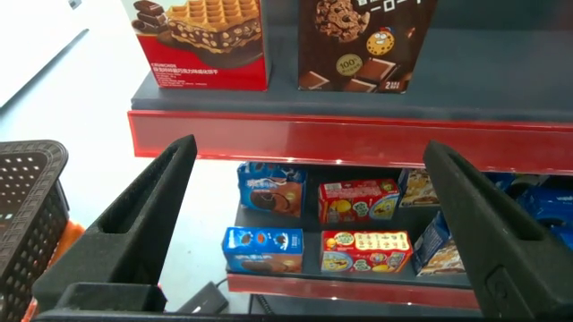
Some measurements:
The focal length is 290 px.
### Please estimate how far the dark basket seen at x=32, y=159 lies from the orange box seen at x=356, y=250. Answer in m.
Roughly 0.457 m

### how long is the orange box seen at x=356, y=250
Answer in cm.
Roughly 15.3 cm

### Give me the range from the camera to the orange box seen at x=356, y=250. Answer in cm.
Roughly 49.8 cm

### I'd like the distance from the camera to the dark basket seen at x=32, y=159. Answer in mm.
Roughly 305 mm

